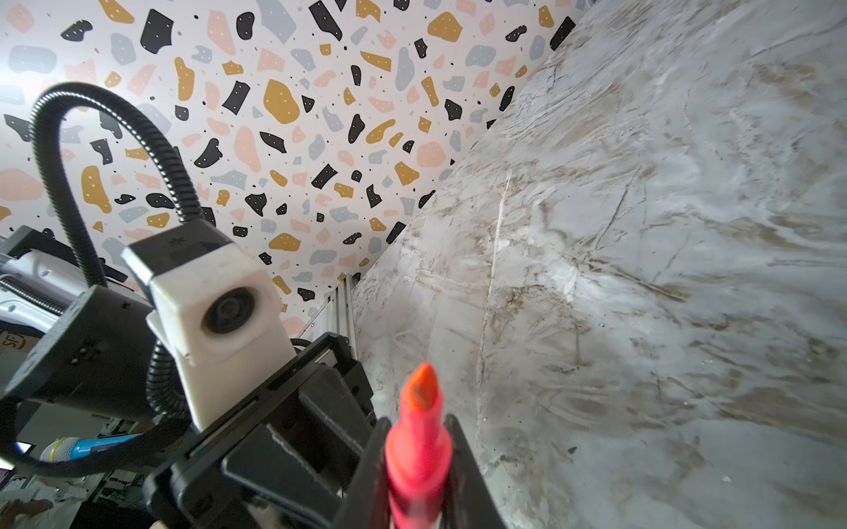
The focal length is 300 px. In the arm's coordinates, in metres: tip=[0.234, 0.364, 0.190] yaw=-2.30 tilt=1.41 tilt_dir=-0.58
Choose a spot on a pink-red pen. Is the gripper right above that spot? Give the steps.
Pink-red pen: pixel (418, 439)
Spot straight below the gripper: below the image
Offset right in the image: about 0.024 m
Offset up in the image: about -0.016 m, ignoring height (the point only appears above the landing spot because of the viewpoint)
Image right, in the arm's axes = (cos(yaw), sin(yaw)) = (cos(-2.30), sin(-2.30)) = (-0.666, -0.746)
Image up, in the arm's axes = (-sin(yaw), cos(yaw)) = (0.746, -0.666)
Move = offset right * image right + offset up * image up = 0.024 * (-0.666, -0.746) + (-0.016) * (0.746, -0.666) = (-0.028, -0.007) m
Goal = tip + move = (0.234, 0.364) + (-0.028, -0.007) = (0.206, 0.357) m
Distance to move = sqrt((-0.028)^2 + (-0.007)^2) = 0.029 m
Lined up (within 0.02 m)? 0.029 >= 0.02, so no
